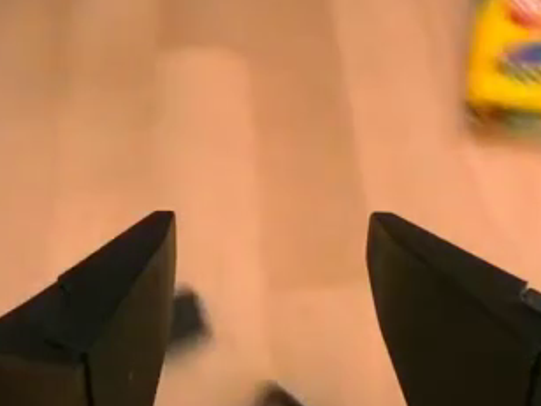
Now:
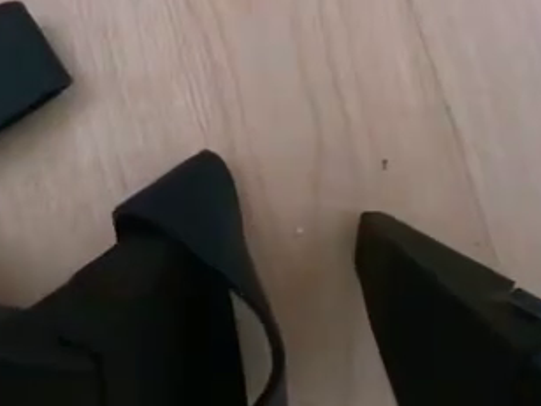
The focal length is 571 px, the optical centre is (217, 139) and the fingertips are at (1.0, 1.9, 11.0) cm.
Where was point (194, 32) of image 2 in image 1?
[274, 320]
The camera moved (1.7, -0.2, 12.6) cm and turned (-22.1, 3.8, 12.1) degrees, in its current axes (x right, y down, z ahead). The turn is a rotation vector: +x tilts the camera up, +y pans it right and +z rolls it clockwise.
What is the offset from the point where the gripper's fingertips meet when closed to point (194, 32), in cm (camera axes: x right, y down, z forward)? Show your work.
In image 1: (274, 320)
Lens distortion: small
With the camera's turn undone = (274, 320) rotated by (22.1, -3.8, -12.1) degrees = (246, 84)
Parallax in x = 246 − 194 = 52 px
Pixels from centre = 246 − 217 = 29 px
Depth = (focal length × move right − pixels from centre × move ahead) ÷ parallax = (571 × 1.7 − 29 × 12.6) ÷ 52 = (970.7 − 365.4) ÷ 52 = 605.3 ÷ 52 = 11.6 cm
Right of the camera = (x − centre x) × depth ÷ focal length = (194 − 217) × 11.6 ÷ 571 = -0.5 cm
Down from the camera = (y − centre y) × depth ÷ focal length = (32 − 139) × 11.6 ÷ 571 = -2.2 cm
From the fingertips = (right, down, depth) − fingertips = (-0.5, -2.2, 11.6) − (1.0, 1.9, 11.0) = (-1.5, -4.1, 0.6) cm
Between the fingers? no
